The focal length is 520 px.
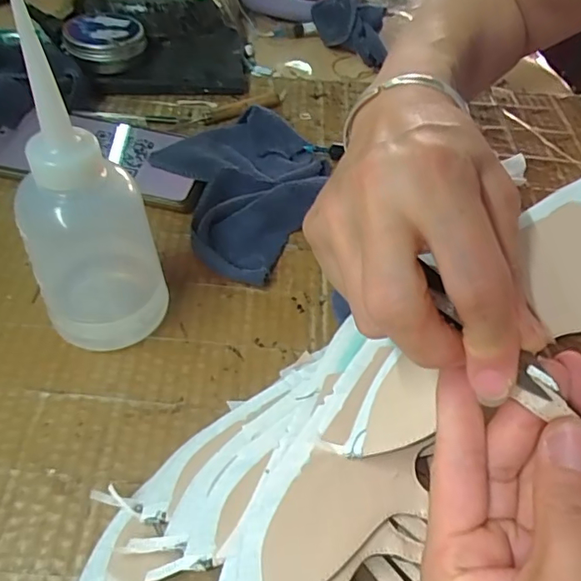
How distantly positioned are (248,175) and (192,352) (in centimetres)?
13.7

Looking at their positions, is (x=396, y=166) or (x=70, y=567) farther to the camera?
(x=70, y=567)

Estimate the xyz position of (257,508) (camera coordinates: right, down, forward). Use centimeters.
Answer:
(-1.4, 9.0, 21.8)

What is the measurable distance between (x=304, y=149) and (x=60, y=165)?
227 mm

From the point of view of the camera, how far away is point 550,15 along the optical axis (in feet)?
0.998

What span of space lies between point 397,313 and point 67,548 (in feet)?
0.603

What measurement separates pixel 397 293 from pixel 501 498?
93mm

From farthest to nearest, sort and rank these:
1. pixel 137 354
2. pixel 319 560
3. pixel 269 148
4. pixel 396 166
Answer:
pixel 269 148 > pixel 137 354 > pixel 319 560 > pixel 396 166

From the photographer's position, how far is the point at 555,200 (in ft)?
0.697

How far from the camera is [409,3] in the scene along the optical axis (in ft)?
1.953

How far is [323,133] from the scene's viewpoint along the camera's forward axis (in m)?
0.440

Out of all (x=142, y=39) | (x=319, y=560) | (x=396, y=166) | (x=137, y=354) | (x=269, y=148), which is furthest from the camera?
(x=142, y=39)

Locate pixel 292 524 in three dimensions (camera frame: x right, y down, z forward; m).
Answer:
(0.001, 0.095, 0.214)

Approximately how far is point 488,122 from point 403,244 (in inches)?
14.44

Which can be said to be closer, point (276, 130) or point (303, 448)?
point (303, 448)

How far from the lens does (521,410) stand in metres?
0.181

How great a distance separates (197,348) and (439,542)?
0.169m

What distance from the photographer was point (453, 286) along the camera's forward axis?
0.157 m

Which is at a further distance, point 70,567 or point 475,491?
point 70,567

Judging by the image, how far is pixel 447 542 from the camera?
0.576 ft

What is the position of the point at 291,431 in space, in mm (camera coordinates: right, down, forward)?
(0, 66, 247)

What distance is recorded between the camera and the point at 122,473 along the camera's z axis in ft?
0.830

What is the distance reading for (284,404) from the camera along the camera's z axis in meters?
0.264
